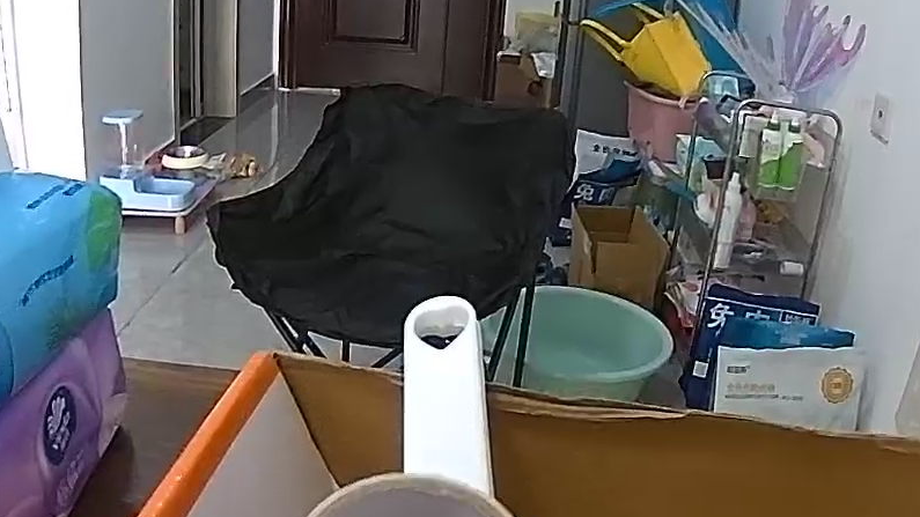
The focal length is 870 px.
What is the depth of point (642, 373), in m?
1.681
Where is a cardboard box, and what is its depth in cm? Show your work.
Pixel: (617, 256)
Edge pixels: (573, 241), (664, 263)
Size in the image = sqrt((664 - 573)**2 + (263 - 241)**2) = 94 px
True size ~ 22.8 cm
Distance from the camera = focal length * true size / size in the image = 870 * 22.8 / 94 = 211.0 cm
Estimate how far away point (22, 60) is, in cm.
230.8
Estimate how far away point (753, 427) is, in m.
0.281
